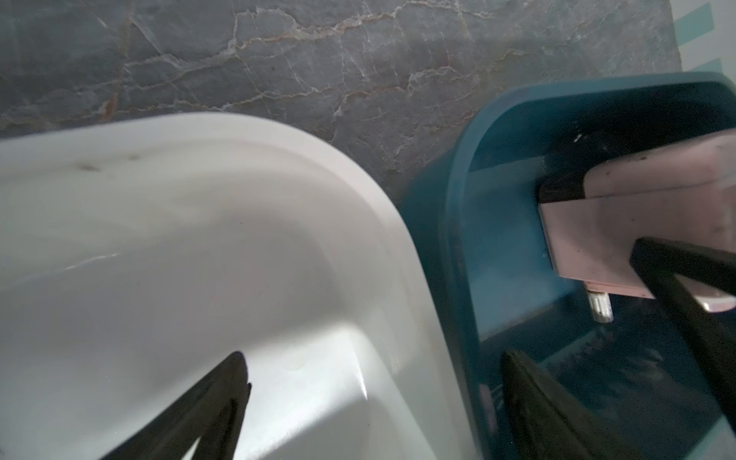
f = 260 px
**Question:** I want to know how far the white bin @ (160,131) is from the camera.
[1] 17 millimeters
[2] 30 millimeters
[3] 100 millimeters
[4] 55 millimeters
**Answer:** [4] 55 millimeters

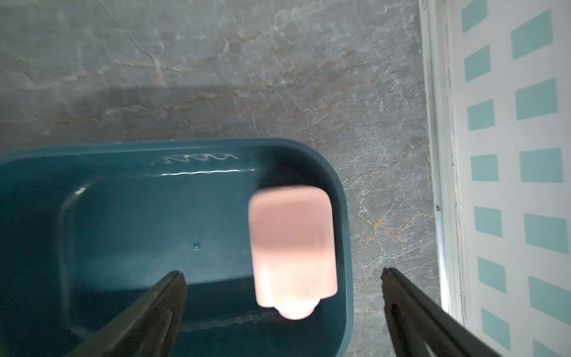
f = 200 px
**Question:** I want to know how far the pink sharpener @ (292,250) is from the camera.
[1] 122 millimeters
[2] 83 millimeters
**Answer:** [1] 122 millimeters

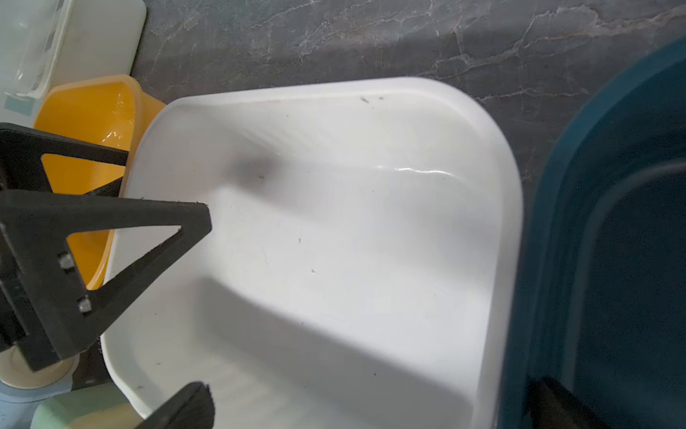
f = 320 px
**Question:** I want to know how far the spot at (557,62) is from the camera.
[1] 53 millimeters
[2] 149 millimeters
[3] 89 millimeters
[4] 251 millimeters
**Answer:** [2] 149 millimeters

